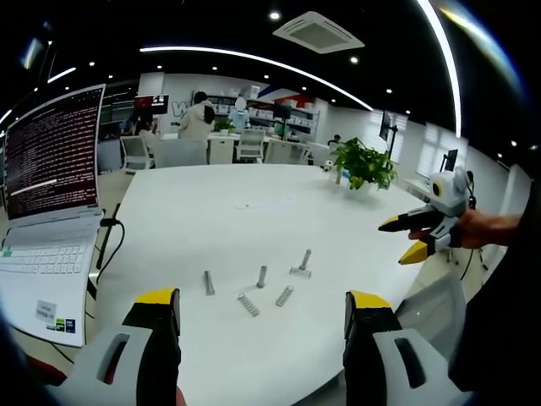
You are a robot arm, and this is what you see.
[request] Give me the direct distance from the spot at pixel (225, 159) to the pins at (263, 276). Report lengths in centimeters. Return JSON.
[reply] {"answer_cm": 289.0}
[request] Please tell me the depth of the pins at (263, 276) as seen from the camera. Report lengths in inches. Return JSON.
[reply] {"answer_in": 13.1}
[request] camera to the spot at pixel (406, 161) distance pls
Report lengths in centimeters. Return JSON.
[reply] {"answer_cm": 397.0}
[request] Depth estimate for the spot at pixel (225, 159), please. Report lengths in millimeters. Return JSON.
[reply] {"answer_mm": 2946}
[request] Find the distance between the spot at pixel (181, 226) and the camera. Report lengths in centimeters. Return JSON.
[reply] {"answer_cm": 49.2}
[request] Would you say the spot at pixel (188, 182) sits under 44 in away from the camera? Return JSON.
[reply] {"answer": true}
